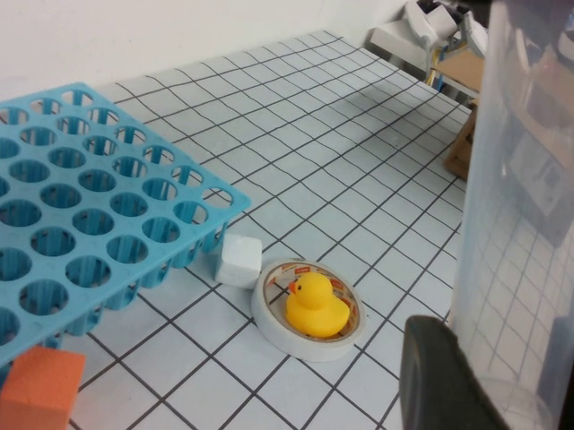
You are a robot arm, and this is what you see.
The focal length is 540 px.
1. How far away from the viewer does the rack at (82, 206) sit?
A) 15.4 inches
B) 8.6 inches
A) 15.4 inches
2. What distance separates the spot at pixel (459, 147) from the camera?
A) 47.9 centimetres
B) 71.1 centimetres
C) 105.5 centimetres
B) 71.1 centimetres
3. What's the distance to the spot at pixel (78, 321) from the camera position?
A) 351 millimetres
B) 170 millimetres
A) 351 millimetres
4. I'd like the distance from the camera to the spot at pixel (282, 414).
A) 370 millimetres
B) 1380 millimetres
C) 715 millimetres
A) 370 millimetres
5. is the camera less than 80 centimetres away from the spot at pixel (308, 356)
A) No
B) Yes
B) Yes
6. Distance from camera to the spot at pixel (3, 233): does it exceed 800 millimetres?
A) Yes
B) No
B) No
